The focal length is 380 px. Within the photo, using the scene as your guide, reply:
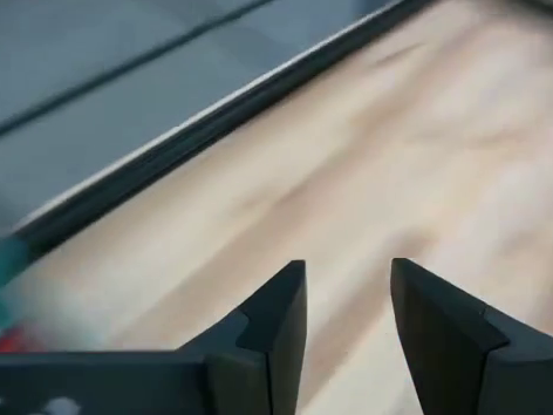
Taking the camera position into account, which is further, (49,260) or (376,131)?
(376,131)

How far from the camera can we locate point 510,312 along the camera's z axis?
11.16 inches

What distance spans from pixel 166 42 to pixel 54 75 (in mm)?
487

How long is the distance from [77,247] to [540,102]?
50.6cm

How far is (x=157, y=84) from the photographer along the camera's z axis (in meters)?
1.640

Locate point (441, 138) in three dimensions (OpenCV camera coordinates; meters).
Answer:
(0.175, -0.073, 0.387)

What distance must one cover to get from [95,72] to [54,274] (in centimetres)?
163.4

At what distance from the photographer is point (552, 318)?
0.281m

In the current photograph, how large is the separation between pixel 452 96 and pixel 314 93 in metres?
0.162

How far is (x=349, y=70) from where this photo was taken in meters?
0.445

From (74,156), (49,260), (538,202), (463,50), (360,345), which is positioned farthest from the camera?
(74,156)

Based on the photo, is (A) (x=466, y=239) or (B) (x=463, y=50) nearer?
(A) (x=466, y=239)

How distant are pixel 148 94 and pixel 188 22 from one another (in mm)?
533

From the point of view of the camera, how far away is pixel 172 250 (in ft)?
1.023

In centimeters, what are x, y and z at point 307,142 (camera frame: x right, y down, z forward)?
(3.2, -6.5, 38.2)

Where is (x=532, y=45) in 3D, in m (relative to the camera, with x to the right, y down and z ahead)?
(0.349, -0.222, 0.482)

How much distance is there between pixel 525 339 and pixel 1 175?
1643 millimetres

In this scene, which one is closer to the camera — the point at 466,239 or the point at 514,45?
the point at 466,239

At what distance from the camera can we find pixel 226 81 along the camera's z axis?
65.29 inches

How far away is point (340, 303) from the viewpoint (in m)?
0.289

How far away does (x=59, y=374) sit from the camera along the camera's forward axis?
0.037m

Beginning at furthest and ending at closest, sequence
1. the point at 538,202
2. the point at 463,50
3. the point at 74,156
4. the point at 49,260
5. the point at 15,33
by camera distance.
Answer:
the point at 15,33 → the point at 74,156 → the point at 463,50 → the point at 538,202 → the point at 49,260

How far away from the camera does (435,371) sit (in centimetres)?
7.5
